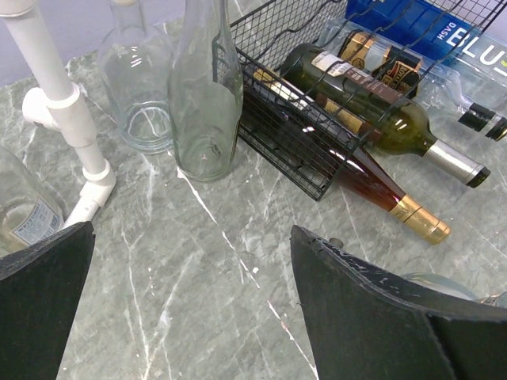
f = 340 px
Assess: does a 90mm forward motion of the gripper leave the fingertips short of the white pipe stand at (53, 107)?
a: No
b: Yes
b

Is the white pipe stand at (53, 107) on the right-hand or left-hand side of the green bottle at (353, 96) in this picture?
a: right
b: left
b

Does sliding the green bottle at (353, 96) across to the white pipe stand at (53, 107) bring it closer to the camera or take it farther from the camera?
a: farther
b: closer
b

